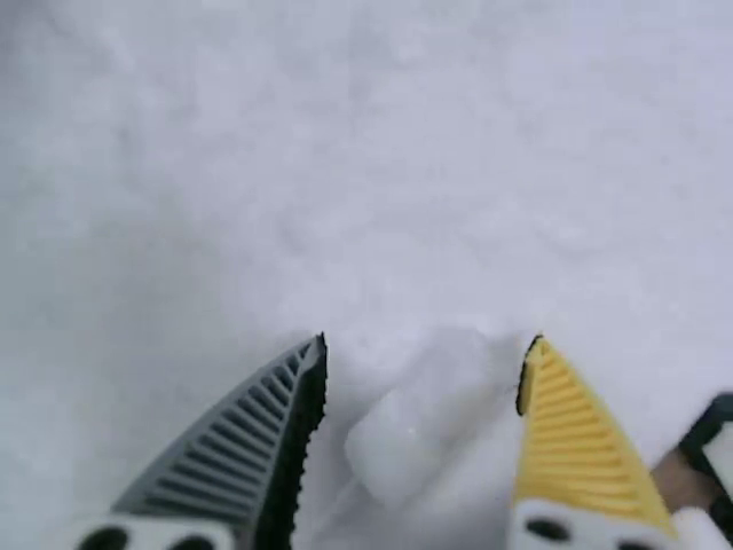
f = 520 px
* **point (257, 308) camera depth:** 15.1 cm
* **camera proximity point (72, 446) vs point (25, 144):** point (25, 144)
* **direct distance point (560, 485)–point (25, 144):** 15.5 cm
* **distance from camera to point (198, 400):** 16.3 cm
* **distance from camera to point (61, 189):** 14.6 cm
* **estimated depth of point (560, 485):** 8.6 cm
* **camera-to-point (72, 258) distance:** 15.3 cm
